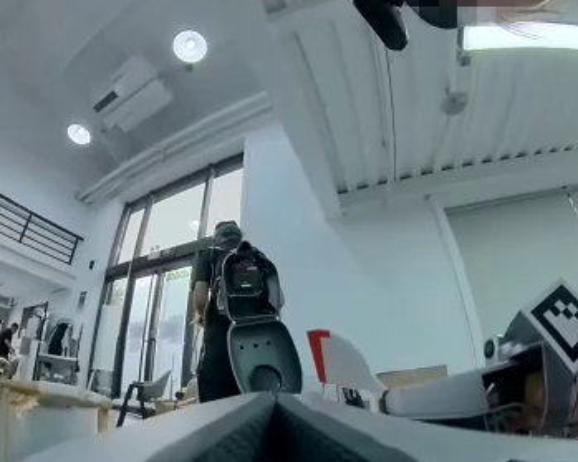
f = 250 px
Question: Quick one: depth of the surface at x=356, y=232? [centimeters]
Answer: 267

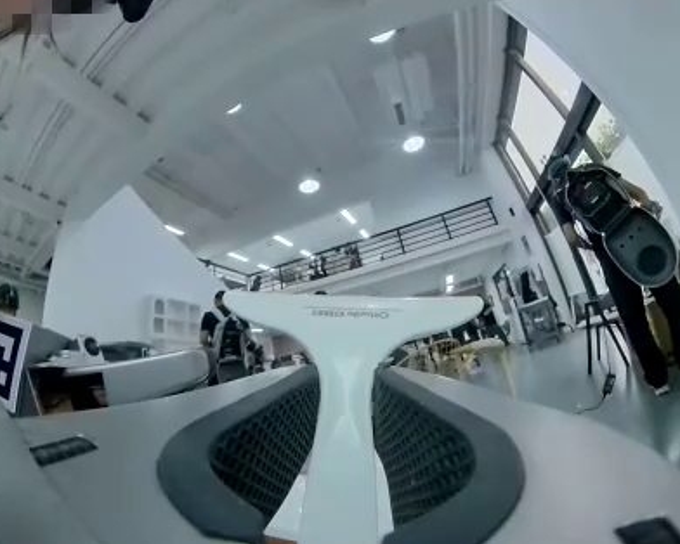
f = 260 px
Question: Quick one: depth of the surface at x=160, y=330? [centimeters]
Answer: 341

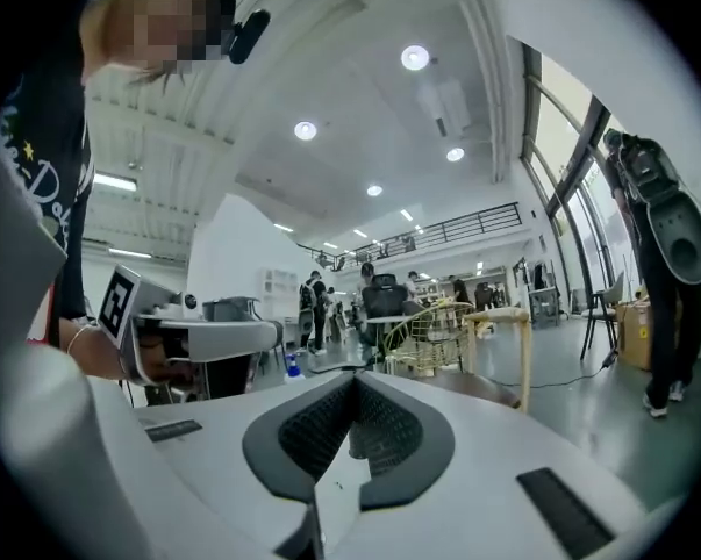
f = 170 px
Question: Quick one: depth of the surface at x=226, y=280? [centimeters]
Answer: 307

